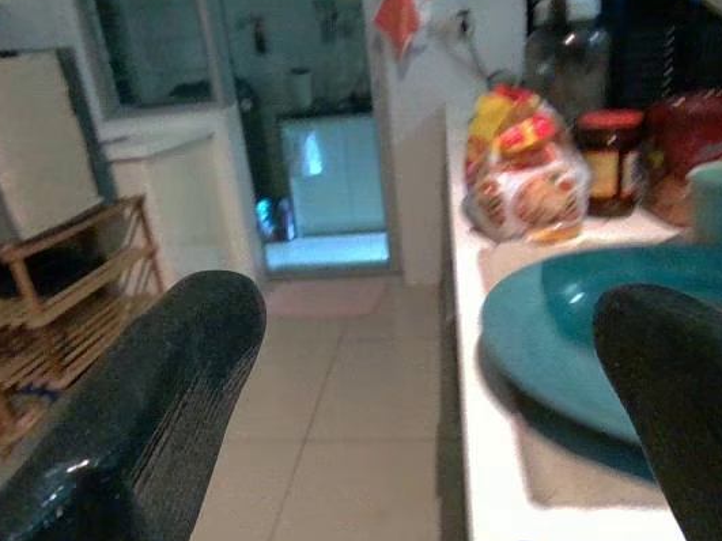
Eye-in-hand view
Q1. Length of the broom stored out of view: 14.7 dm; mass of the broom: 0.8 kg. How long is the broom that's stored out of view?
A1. The broom is 14.7 dm long.

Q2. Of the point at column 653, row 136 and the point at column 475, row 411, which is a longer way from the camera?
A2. the point at column 653, row 136

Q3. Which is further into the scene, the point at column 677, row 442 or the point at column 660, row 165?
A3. the point at column 660, row 165

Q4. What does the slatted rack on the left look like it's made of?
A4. Wood or bamboo.

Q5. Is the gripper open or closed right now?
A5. It's open.

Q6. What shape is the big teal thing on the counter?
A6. It is round and shallow, like a plate.

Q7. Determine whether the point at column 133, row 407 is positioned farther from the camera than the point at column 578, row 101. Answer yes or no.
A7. no

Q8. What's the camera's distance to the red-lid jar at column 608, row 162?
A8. 0.567 meters

